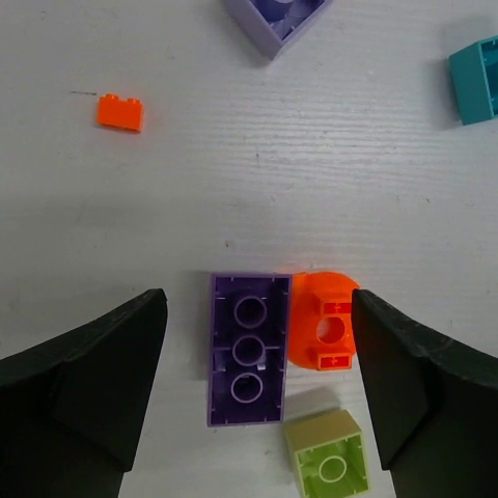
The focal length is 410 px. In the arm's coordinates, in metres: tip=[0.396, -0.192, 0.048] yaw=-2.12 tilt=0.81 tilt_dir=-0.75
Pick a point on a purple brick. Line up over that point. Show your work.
Purple brick: at (245, 349)
Spot straight below the gripper: (251, 293)
Offset right in the picture ≈ -0.002 m
Offset up in the picture ≈ -0.024 m
Picture right, in the arm's axes = (cos(yaw), sin(yaw)) = (cos(-2.12), sin(-2.12)) = (-0.522, -0.853)
Picture up, in the arm's axes = (-sin(yaw), cos(yaw)) = (0.853, -0.522)
Move = offset right × picture right + offset up × picture up = -0.002 × (-0.522, -0.853) + (-0.024) × (0.853, -0.522) = (-0.019, 0.014) m
New position = tip + move = (0.396, -0.192) + (-0.019, 0.014) = (0.377, -0.178) m
Length of the move = √((-0.019)² + 0.014²) = 0.024 m
Lined up before the move (within 0.02 m)? 0.024 ≥ 0.02, so no
